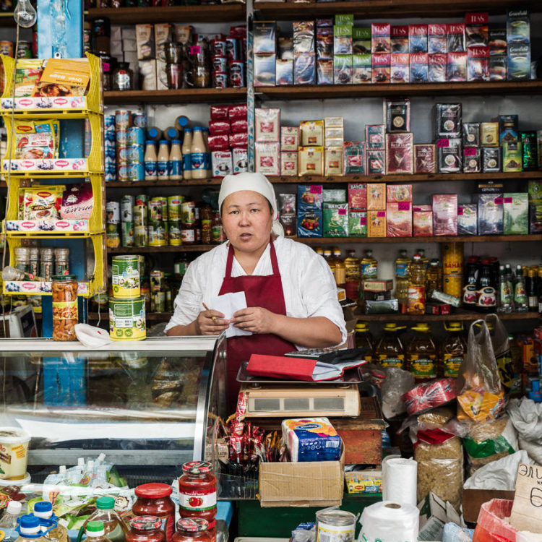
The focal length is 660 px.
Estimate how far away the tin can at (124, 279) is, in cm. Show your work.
Opposite edges: (126, 255), (126, 298)
Real span ≈ 12.2 cm
Span in pixels = 298 - 255 = 43 px
Distance from the camera = focal length · real span / span in pixels = 660 · 12.2 / 43 = 187.3 cm
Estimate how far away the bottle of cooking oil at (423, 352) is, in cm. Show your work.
Opposite edges: (422, 322), (422, 381)
Real span ≈ 36.7 cm
Span in pixels = 381 - 322 = 59 px
Distance from the camera = focal length · real span / span in pixels = 660 · 36.7 / 59 = 410.5 cm
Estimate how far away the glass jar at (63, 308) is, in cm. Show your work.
Opposite edges: (64, 275), (65, 341)
Real span ≈ 19.0 cm
Span in pixels = √((65 - 64)² + (341 - 275)²) = 66 px
Distance from the camera = focal length · real span / span in pixels = 660 · 19.0 / 66 = 190.0 cm
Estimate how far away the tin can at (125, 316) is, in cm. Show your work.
Opposite edges: (127, 298), (127, 341)
Real span ≈ 12.0 cm
Span in pixels = 341 - 298 = 43 px
Distance from the camera = focal length · real span / span in pixels = 660 · 12.0 / 43 = 184.2 cm
